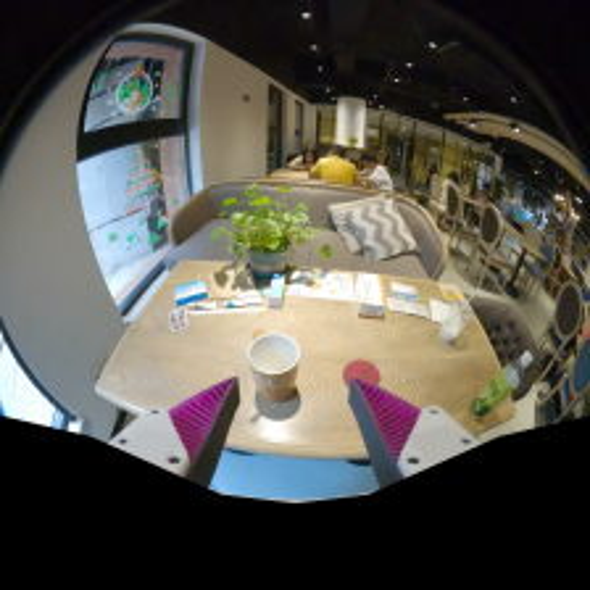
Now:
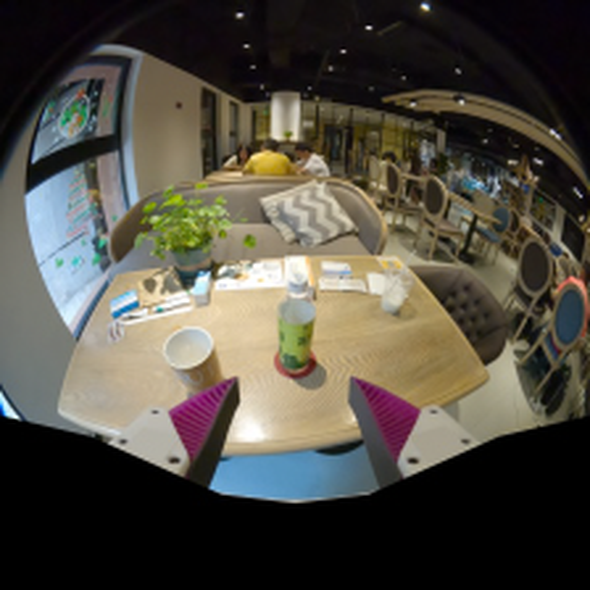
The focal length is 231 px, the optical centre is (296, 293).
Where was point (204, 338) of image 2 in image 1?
[291, 347]
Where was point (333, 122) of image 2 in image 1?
[395, 133]
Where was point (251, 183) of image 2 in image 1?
[319, 187]
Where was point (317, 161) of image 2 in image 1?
[381, 173]
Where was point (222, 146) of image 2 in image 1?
[287, 144]
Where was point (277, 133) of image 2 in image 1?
[343, 138]
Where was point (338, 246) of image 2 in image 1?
[400, 264]
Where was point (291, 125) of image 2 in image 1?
[356, 131]
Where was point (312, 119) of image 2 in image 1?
[376, 128]
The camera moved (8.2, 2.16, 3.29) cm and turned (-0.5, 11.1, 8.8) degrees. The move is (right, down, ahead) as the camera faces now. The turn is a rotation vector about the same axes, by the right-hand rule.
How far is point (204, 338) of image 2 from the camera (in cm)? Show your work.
Same point in image 1: (291, 347)
Lens distortion: too large to triangulate
Depth by eye ≈ 37.5 cm
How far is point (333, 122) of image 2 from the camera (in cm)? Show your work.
Same point in image 1: (395, 133)
Lens distortion: too large to triangulate
Depth by eye ≈ 484.1 cm
